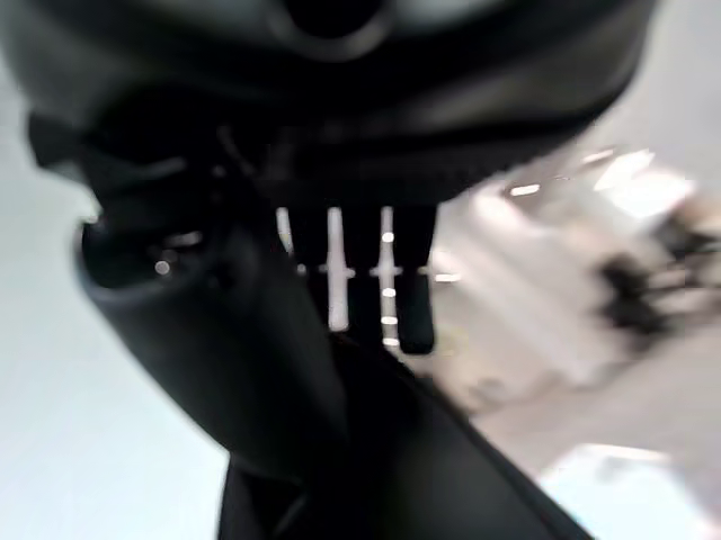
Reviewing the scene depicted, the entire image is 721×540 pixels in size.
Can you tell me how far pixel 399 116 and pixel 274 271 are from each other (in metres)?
0.04

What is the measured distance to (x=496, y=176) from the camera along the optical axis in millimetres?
67

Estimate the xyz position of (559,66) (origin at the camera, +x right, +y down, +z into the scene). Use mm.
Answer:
(29, -31, 49)

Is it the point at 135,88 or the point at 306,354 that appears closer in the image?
the point at 135,88

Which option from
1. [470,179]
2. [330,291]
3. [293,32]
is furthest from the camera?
[330,291]

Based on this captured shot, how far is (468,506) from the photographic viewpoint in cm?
7.6

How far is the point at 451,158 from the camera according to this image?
0.06 metres

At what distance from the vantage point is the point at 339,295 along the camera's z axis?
0.409ft

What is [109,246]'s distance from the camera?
58mm

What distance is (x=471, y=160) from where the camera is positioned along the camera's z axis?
0.06 meters

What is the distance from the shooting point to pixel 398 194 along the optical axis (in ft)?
0.23

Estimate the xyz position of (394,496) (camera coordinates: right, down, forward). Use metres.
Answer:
(0.008, 0.049, 0.077)

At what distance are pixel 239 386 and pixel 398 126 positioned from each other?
0.185 feet

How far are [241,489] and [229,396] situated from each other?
3.1 centimetres

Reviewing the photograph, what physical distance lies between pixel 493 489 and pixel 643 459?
792mm

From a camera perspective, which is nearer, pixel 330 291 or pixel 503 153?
pixel 503 153

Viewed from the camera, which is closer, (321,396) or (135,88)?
(135,88)

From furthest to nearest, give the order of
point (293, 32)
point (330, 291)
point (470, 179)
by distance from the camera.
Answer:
point (330, 291), point (470, 179), point (293, 32)

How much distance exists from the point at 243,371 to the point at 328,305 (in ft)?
0.19

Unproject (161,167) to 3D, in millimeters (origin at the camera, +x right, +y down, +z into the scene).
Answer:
(-32, -18, 54)

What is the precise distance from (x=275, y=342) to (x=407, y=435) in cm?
4.0

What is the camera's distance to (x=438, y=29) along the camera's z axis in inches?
1.80

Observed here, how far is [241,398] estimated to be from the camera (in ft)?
0.22
